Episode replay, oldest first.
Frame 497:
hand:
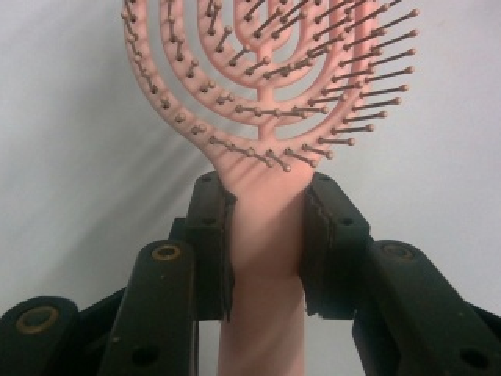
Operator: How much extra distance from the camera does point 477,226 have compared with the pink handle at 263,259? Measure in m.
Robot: 0.103
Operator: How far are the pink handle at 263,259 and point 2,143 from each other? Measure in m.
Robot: 0.144
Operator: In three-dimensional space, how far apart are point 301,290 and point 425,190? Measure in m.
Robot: 0.131
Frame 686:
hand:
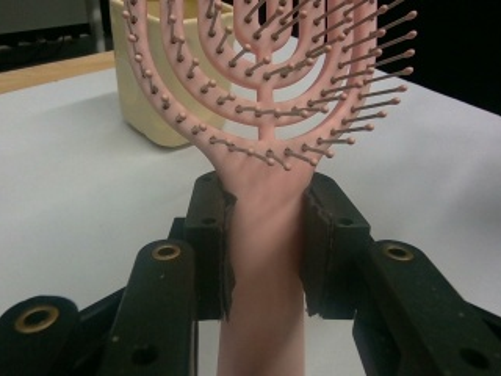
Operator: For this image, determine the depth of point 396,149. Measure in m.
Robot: 0.360
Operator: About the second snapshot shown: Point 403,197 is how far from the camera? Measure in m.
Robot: 0.300
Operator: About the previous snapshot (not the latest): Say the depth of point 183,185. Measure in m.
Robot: 0.168
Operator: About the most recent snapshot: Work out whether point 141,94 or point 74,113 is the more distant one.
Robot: point 74,113
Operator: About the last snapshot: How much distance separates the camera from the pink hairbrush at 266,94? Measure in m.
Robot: 0.087
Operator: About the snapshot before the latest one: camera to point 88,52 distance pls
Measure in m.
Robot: 0.168
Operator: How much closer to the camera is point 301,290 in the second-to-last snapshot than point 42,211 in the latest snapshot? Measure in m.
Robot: 0.136
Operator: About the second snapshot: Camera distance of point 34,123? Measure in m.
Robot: 0.303
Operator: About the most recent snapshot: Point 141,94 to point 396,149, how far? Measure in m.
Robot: 0.258
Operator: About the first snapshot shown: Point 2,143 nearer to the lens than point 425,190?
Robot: Yes.
